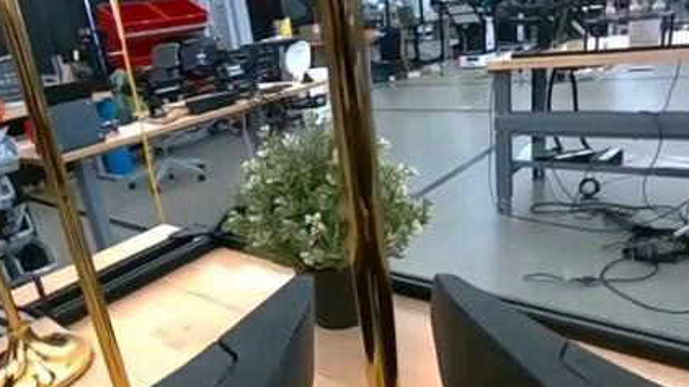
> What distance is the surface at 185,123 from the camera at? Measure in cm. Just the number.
256.2
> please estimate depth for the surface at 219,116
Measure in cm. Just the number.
274.5
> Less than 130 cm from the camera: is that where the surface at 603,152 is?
No
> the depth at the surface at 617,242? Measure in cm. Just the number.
260.8
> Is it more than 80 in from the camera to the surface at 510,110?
Yes
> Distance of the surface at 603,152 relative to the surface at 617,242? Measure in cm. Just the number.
60.9
